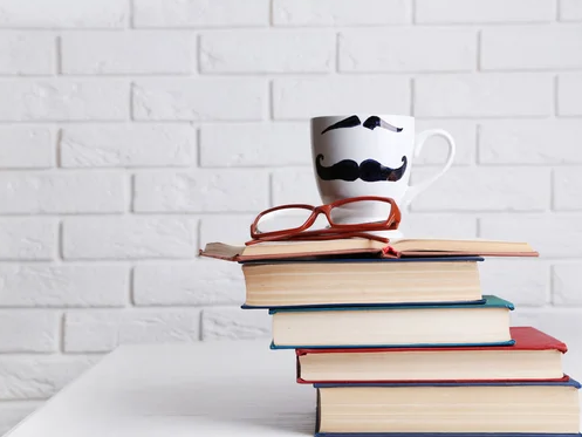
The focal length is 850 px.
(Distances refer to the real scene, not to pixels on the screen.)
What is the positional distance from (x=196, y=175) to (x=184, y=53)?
0.21 meters

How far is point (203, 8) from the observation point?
146 centimetres

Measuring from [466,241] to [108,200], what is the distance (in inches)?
36.5

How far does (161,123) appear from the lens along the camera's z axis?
1.46 meters

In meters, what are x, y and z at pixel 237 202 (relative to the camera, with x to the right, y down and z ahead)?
(-0.09, -0.03, 1.46)

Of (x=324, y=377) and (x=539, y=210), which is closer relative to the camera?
(x=324, y=377)

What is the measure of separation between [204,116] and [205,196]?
0.45 ft

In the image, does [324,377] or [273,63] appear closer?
[324,377]

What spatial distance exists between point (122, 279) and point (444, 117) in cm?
62

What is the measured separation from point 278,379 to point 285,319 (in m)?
0.29

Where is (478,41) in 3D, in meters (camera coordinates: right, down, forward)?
(0.32, -0.30, 1.47)

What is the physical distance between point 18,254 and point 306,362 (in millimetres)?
931

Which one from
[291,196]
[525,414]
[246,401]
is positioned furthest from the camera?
[291,196]

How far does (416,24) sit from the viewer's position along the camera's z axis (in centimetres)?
147

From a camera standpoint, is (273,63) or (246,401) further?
(273,63)

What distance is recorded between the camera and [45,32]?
4.82 feet

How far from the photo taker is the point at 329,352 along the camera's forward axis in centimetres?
68

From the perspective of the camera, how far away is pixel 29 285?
147 cm

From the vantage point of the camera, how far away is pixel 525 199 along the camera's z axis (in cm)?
147

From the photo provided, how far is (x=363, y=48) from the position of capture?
1462 mm

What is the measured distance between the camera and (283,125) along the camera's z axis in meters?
1.47

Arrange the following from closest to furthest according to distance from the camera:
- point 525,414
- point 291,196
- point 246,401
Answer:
point 525,414 < point 246,401 < point 291,196

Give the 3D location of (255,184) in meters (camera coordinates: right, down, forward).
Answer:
(-0.06, -0.06, 1.46)
